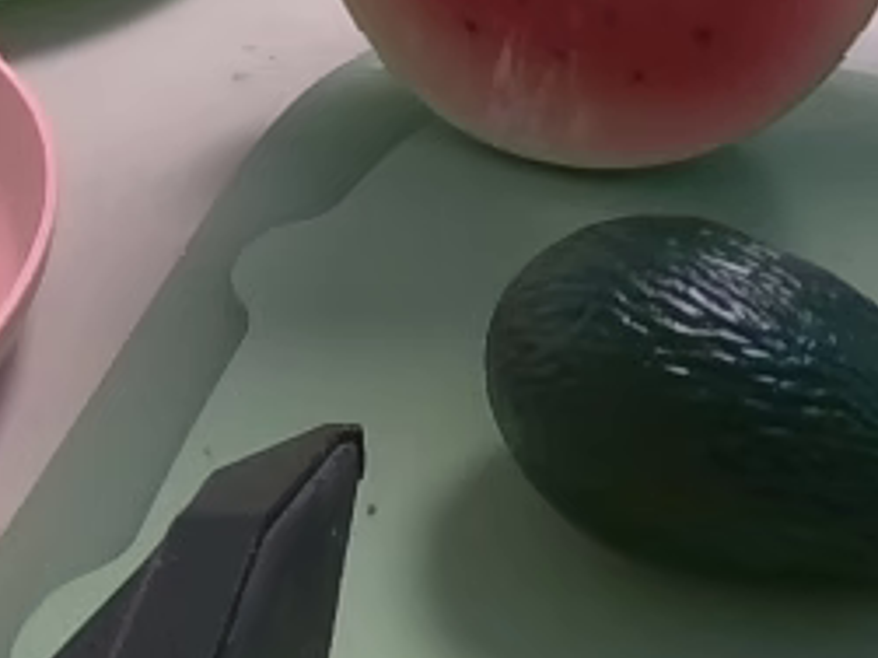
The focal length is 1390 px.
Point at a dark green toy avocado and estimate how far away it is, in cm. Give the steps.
Position in the image: (697, 390)
Endpoints: (693, 568), (824, 270)
Size in the image = √((824 − 693)² + (568 − 270)²) = 326 px
True size ≈ 5.8 cm
Distance = focal length × true size / size in the image = 1390 × 5.8 / 326 = 24.7 cm
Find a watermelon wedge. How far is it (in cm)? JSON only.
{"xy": [652, 29], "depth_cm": 29.9}
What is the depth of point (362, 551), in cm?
25.5
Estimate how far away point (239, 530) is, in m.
0.10
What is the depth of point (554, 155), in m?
0.33
